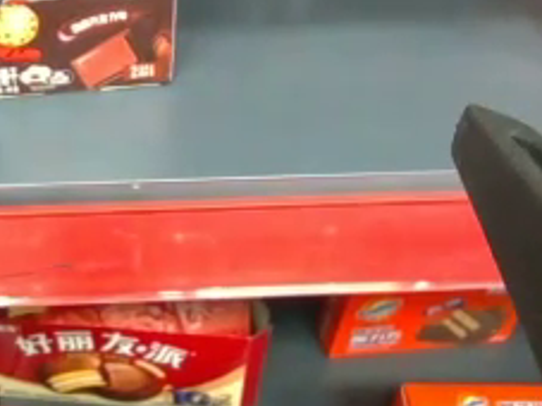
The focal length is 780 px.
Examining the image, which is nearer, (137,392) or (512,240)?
(512,240)

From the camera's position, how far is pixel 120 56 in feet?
1.051

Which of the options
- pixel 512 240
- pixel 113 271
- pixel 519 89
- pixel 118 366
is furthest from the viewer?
pixel 118 366

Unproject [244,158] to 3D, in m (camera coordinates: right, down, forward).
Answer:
(-0.011, -0.018, 0.313)

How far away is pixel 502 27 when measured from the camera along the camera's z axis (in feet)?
1.335

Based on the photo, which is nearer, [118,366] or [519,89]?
[519,89]

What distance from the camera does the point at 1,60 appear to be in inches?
12.04

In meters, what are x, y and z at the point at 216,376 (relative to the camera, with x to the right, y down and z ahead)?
(-0.046, 0.139, 0.644)

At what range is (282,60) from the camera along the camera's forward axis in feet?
1.197

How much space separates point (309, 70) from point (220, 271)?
10.9 centimetres

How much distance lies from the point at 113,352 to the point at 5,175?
1.164 feet

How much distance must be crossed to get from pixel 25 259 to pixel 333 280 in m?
0.120

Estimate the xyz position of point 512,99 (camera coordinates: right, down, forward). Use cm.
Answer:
(10.3, -4.7, 36.7)

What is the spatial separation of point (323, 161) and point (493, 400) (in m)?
0.371

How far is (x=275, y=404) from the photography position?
69.2 cm

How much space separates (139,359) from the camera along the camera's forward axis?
0.626 m

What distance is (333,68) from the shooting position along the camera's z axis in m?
0.365

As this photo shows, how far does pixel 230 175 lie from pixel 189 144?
0.94 inches

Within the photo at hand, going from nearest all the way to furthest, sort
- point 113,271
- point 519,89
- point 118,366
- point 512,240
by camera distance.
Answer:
point 512,240, point 113,271, point 519,89, point 118,366

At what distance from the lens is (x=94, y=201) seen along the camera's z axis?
0.294 meters

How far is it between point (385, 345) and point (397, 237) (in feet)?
1.453

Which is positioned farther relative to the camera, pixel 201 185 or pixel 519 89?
pixel 519 89

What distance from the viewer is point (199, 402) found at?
666 mm
